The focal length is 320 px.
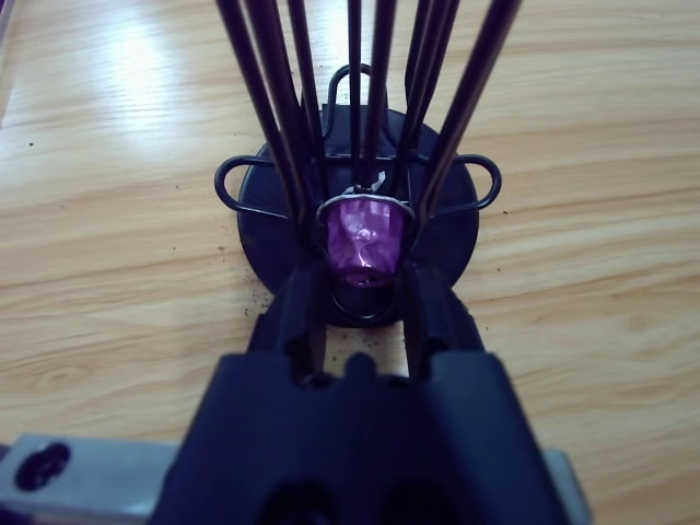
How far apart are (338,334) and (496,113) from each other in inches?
5.73

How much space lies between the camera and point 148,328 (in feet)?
0.461

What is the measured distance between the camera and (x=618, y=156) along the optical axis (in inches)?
6.77

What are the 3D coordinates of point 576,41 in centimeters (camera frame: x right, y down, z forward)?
(13.2, -14.4, 19.2)

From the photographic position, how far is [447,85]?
0.590ft

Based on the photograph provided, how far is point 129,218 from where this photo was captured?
0.503ft

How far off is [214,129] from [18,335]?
0.426ft

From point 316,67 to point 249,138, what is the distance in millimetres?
58

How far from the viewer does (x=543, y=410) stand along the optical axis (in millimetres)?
137

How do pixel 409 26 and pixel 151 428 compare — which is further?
pixel 409 26

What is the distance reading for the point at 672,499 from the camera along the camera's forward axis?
130 mm

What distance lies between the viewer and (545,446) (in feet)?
0.438

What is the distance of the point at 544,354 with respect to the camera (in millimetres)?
144

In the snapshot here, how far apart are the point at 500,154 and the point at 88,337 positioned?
21.3 centimetres

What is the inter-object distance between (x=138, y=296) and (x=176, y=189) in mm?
54

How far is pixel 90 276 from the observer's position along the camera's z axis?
0.146m

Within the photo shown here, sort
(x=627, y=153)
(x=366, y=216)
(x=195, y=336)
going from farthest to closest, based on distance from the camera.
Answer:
(x=627, y=153), (x=195, y=336), (x=366, y=216)

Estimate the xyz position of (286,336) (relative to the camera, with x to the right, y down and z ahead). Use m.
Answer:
(-0.018, 0.014, 0.080)

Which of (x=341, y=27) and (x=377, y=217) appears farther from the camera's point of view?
(x=341, y=27)

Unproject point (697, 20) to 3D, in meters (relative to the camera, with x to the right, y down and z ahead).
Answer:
(0.235, -0.179, 0.205)

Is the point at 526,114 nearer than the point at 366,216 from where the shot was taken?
No

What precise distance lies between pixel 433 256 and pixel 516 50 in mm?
143

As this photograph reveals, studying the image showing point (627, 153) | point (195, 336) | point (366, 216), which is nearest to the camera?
point (366, 216)
